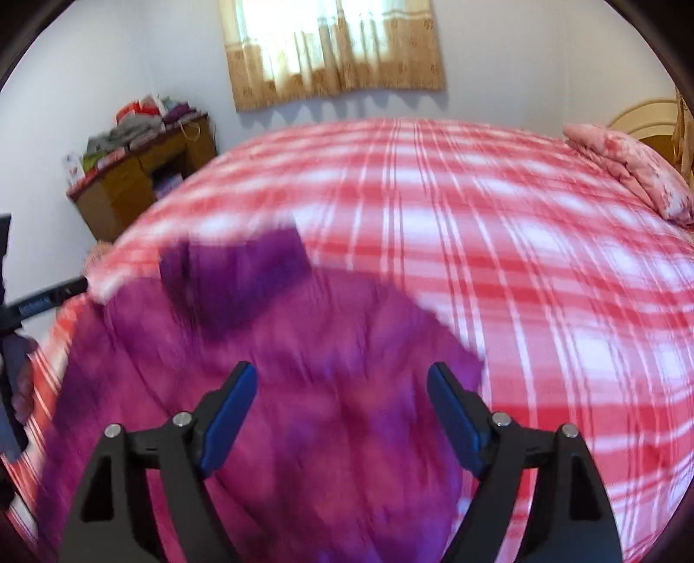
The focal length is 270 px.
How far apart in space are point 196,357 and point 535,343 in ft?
0.907

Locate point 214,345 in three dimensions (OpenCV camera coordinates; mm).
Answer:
(-96, 40, 189)

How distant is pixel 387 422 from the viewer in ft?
0.429

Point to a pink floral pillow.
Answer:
(633, 173)

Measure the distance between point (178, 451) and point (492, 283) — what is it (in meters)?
0.262

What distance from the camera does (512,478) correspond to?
4.3cm

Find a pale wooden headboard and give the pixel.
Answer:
[646,121]

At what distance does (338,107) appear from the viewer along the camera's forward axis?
1.549 metres

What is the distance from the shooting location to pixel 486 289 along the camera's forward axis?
22.0 centimetres

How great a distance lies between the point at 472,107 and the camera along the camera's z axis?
128.8cm

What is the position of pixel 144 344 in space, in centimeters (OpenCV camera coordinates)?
(-17.6, 4.5, 19.3)

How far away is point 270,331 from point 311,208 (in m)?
0.243

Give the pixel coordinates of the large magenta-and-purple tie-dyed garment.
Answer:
[278, 373]

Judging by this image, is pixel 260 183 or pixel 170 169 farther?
pixel 170 169

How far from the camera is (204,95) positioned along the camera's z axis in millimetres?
1539

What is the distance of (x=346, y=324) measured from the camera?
7.01 inches

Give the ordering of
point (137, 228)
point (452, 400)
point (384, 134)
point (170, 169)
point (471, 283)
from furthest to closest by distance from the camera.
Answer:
point (170, 169)
point (384, 134)
point (137, 228)
point (471, 283)
point (452, 400)

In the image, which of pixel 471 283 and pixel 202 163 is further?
pixel 202 163

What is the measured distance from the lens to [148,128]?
116.9cm

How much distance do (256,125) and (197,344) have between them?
2.157 metres

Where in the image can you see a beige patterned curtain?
[334,48]
